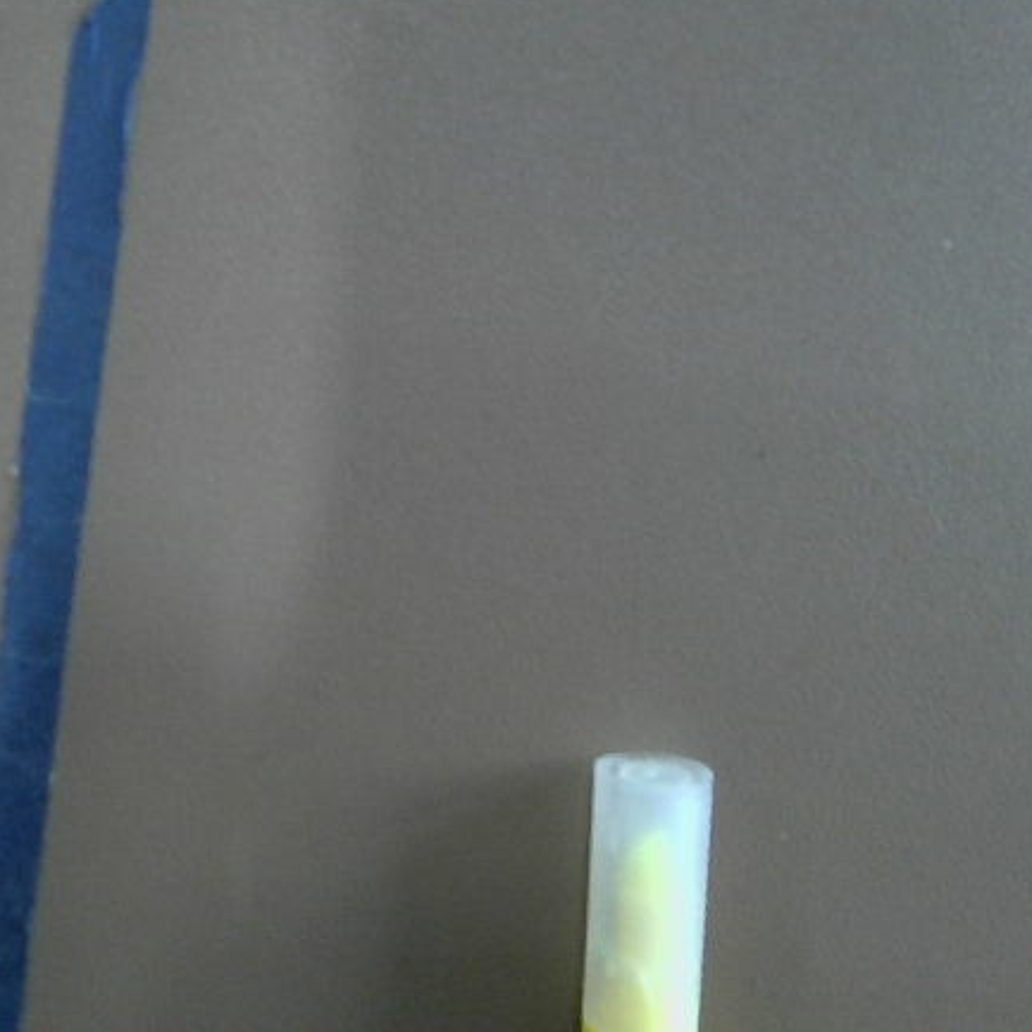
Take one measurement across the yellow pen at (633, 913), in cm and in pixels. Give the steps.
Actual size ≈ 1.6 cm
Endpoints: (589, 911), (703, 917)
Size in pixels = √((703 - 589)² + (917 - 911)²) = 114 px
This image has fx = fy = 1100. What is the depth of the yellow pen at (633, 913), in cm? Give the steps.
Depth = focal length × actual size / size in pixels = 1100 × 1.6 / 114 = 15.4 cm
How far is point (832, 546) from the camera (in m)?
0.154
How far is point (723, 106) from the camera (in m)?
0.151
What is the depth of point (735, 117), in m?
0.151
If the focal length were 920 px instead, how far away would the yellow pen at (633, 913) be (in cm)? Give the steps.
Depth = focal length × actual size / size in pixels = 920 × 1.6 / 114 = 12.9 cm
